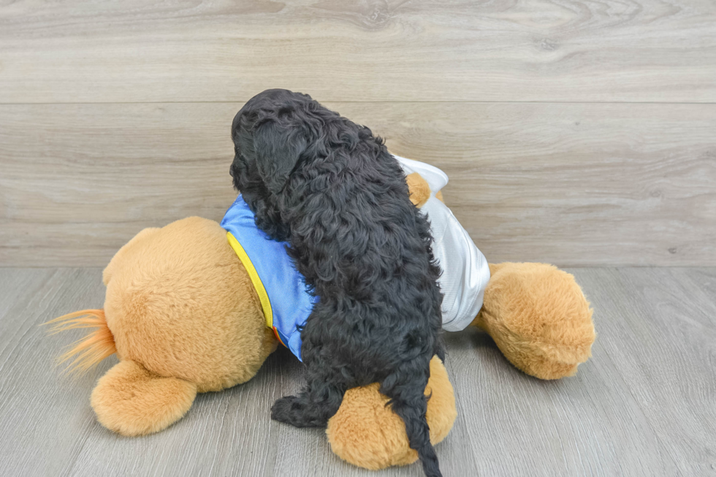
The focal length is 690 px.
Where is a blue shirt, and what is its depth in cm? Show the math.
Position in the image: (271, 276)
Edge pixels: (234, 201), (302, 359)
Apparent size = √((302 - 234)² + (359 - 201)²) = 172 px
Physical size ≈ 14.1 cm
Depth = focal length · physical size / apparent size = 690 · 14.1 / 172 = 56.6 cm
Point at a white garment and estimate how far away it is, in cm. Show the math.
Position in the image: (451, 253)
Edge pixels: (424, 163), (472, 321)
Apparent size = √((472 - 424)² + (321 - 163)²) = 165 px
Physical size ≈ 15.7 cm
Depth = focal length · physical size / apparent size = 690 · 15.7 / 165 = 65.7 cm
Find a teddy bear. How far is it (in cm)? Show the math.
Position in the image: (229, 338)
Edge pixels: (54, 327), (591, 342)
Apparent size = √((591 - 54)² + (342 - 327)²) = 537 px
Physical size ≈ 45.2 cm
Depth = focal length · physical size / apparent size = 690 · 45.2 / 537 = 58.1 cm
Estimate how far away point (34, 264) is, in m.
0.826
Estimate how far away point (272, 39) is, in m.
0.699
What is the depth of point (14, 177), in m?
0.771
